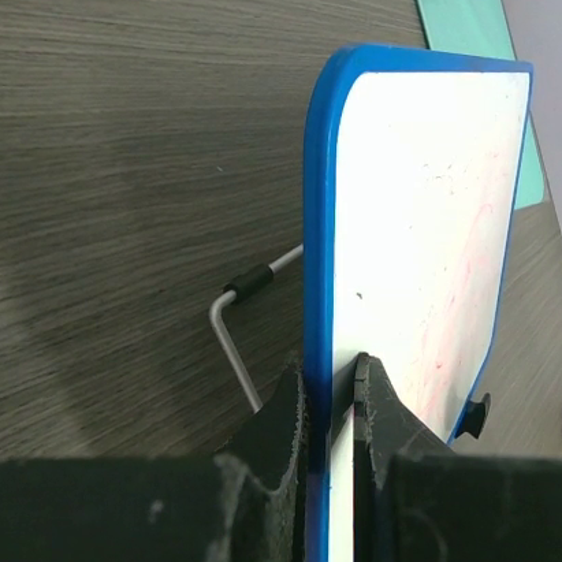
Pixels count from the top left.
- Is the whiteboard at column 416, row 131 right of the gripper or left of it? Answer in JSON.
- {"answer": "right"}
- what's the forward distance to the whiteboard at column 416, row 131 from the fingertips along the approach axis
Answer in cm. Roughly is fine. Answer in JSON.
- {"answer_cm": 5}
